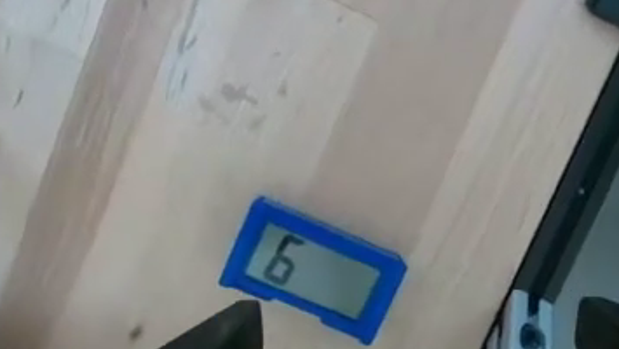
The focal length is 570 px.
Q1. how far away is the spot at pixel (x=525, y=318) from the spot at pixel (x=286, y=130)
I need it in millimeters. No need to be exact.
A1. 120 millimetres.

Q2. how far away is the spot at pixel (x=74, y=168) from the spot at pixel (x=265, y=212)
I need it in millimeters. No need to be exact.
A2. 74 millimetres.

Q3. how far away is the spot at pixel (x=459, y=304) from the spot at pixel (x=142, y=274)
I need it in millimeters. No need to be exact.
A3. 125 millimetres.

